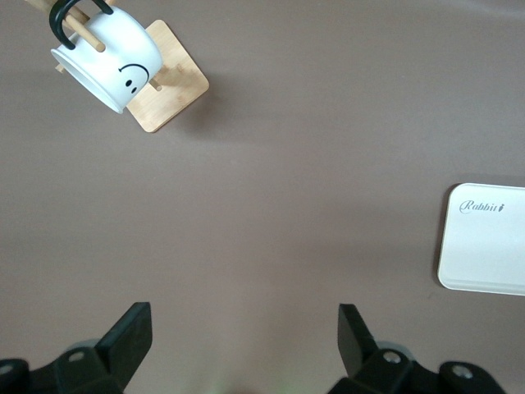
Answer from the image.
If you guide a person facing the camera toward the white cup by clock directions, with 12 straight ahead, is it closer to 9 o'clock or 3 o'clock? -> 3 o'clock
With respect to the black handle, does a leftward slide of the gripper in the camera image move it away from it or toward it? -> toward it
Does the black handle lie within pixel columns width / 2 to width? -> no
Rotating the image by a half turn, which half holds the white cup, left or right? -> right
